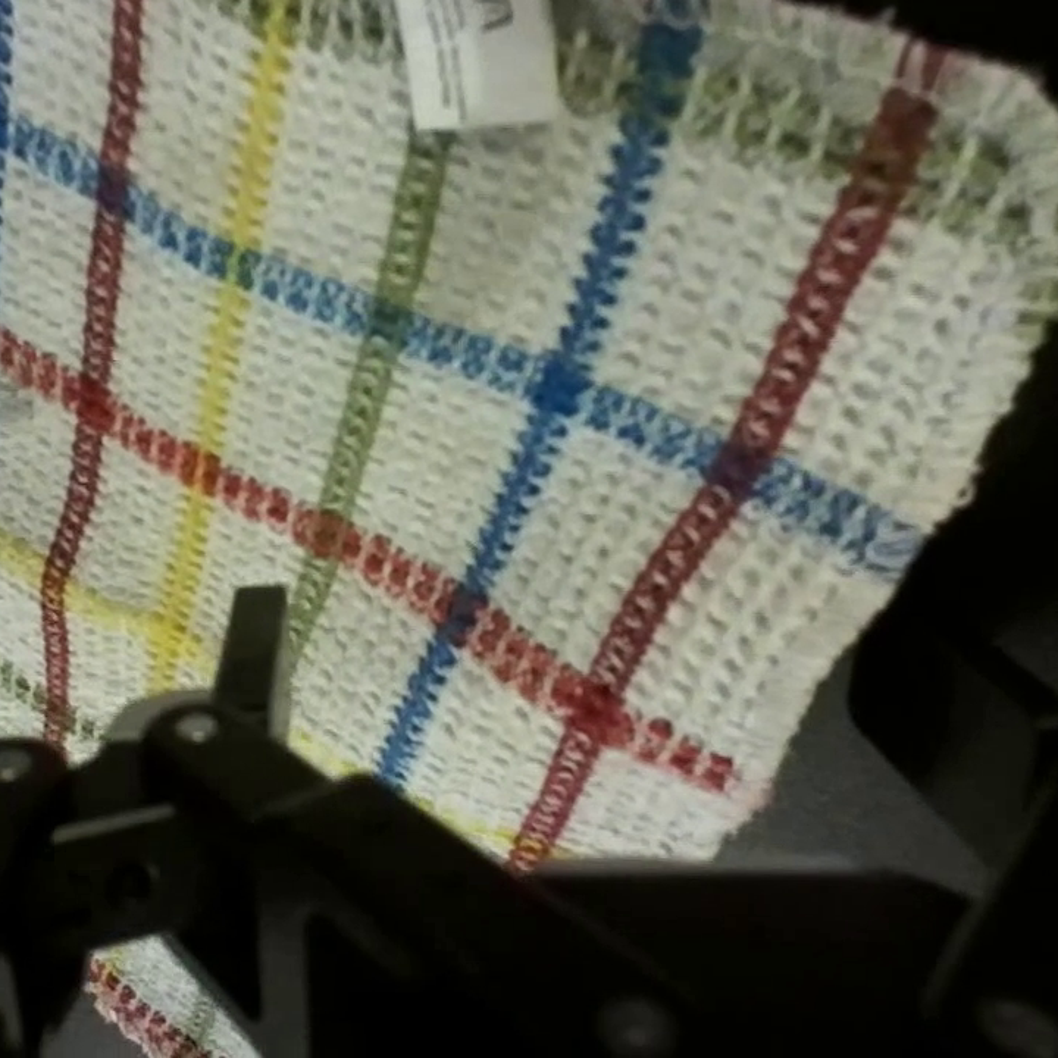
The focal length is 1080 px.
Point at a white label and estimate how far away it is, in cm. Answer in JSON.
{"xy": [481, 66], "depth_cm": 14.9}
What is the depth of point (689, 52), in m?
0.139
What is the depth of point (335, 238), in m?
0.173
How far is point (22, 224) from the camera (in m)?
0.201
